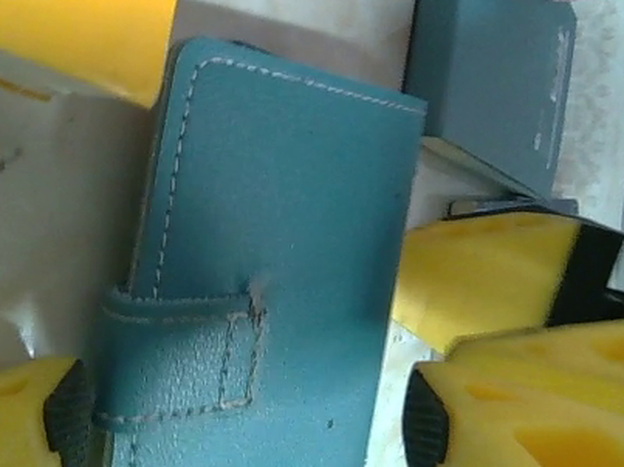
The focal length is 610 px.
**Would the test x < width / 2 evaluate to true for the blue-grey book?**
No

**To push the blue-grey book off the nearer of the photo's left and right edges, which side of it do I poke, right or left?**
Left

